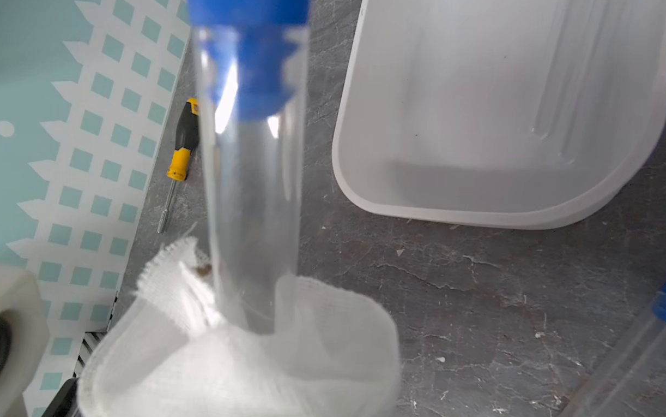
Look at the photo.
Operator: Is the point at 541,406 farther from the camera than the point at 472,55?
Robot: no
Operator: How far does the point at 588,258 lie from the point of view of this shot? No need to be exact.
Robot: 231 millimetres
Operator: distance from camera to the point at 652,182? No need to be exact.
Robot: 227 millimetres
